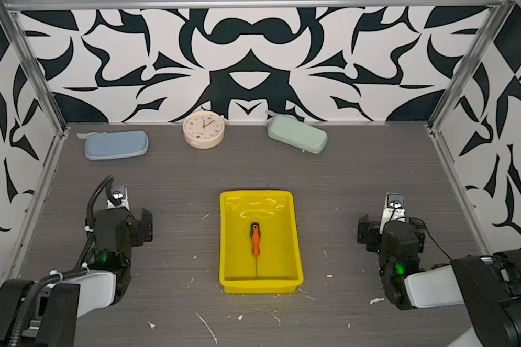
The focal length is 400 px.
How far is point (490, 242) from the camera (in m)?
1.03
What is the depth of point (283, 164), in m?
1.16
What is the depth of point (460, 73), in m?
1.12
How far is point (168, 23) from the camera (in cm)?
102.2
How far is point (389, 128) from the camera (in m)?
1.26
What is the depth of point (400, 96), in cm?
120.1
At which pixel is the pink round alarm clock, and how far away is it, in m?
(202, 130), 1.184 m
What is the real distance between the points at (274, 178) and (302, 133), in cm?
18.5
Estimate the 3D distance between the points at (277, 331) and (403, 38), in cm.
81.2
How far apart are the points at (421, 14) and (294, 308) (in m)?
0.79
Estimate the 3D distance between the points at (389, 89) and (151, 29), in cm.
71.1
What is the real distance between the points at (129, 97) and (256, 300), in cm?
70.1
